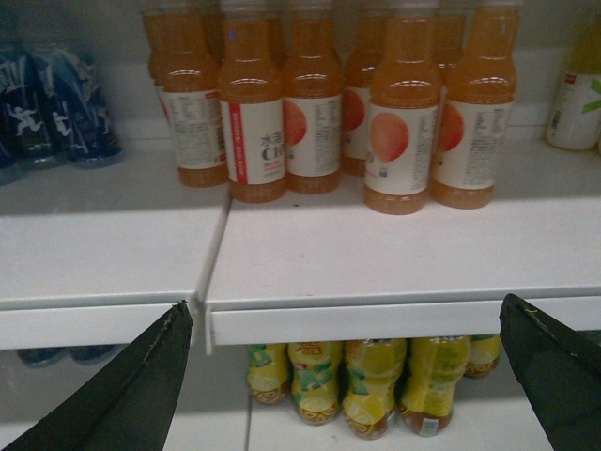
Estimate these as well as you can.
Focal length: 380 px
would 10 centimeters of forward travel leave the gripper short of the white shelf board at (312, 268)
(Y/N) Answer: Y
How much left-right adjustment before the fingers are lined up with the white shelf board at (312, 268)? Answer: 0.5 centimeters left
